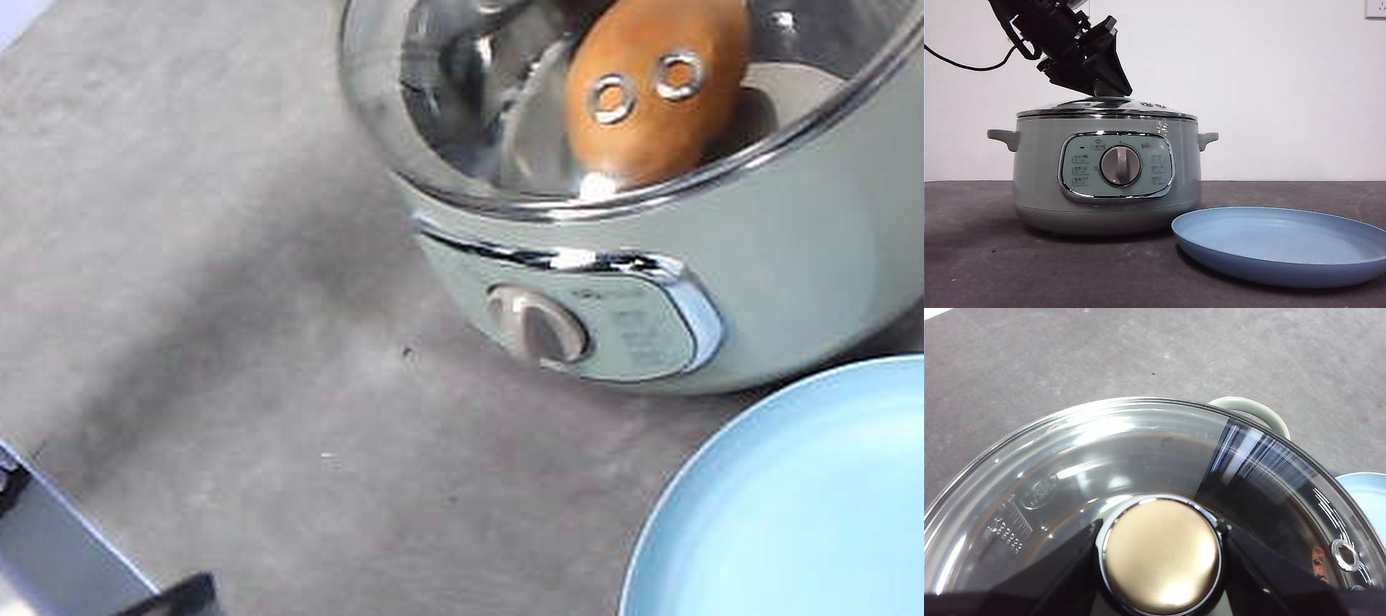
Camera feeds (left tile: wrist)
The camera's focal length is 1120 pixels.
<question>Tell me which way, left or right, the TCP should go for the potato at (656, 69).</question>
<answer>right</answer>
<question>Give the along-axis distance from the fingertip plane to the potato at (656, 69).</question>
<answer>approximately 0.317 m</answer>
